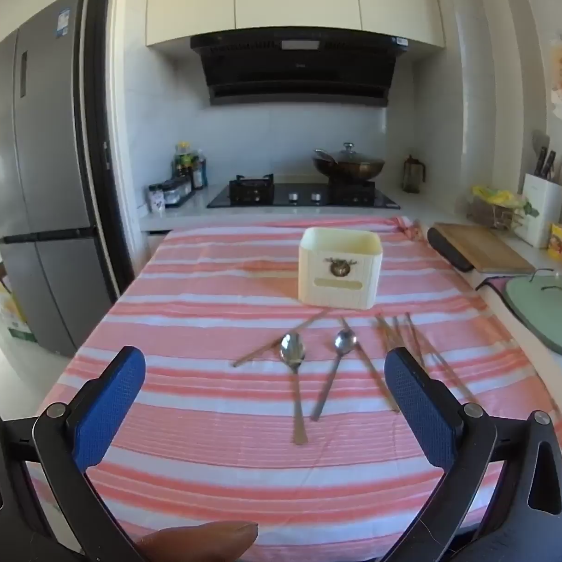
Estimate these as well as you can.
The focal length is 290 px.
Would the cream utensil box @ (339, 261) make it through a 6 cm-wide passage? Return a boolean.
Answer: False
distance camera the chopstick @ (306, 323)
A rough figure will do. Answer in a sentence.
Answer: From the lens, the chopstick @ (306, 323) is about 52 cm away.
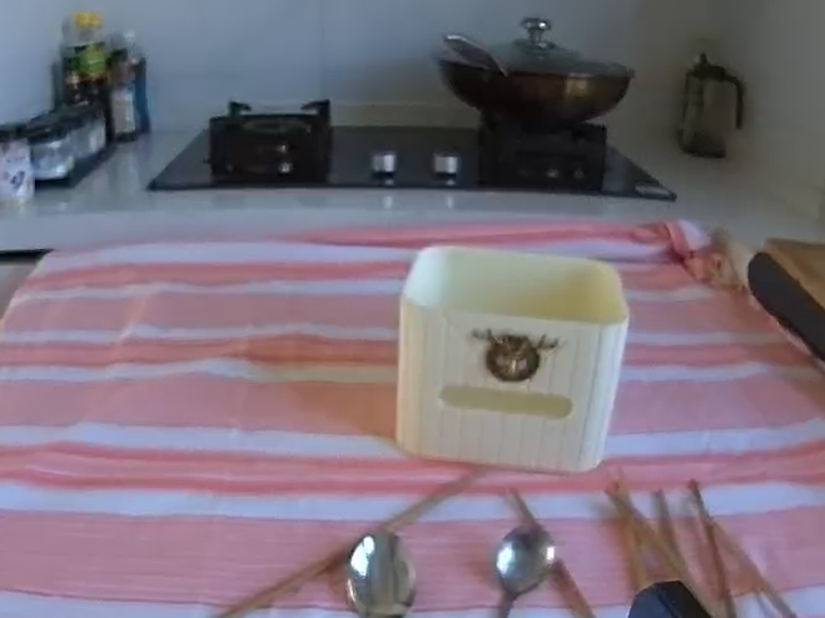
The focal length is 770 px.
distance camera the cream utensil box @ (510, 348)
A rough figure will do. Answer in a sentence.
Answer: From the lens, the cream utensil box @ (510, 348) is about 51 cm away.
